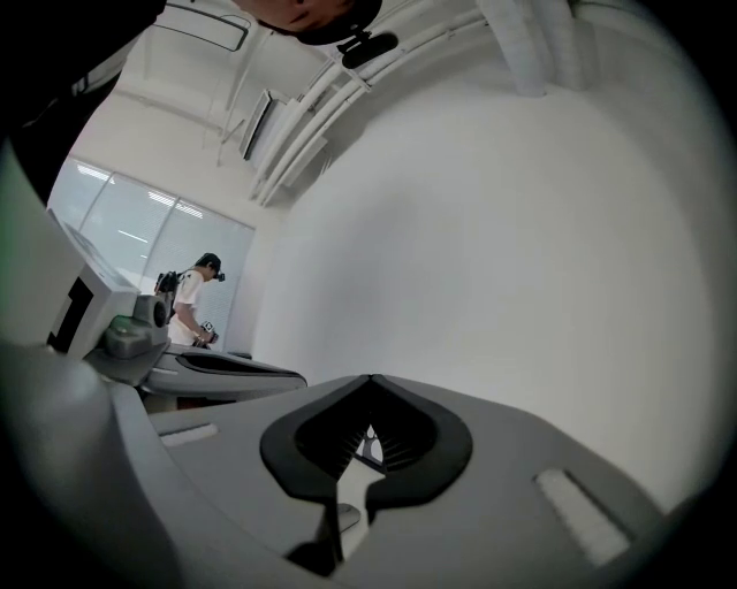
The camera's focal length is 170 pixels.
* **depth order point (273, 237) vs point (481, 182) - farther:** Point (273, 237).
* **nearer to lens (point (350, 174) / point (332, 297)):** Point (332, 297).
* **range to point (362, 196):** 34 in.
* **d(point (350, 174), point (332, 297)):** 34 in.
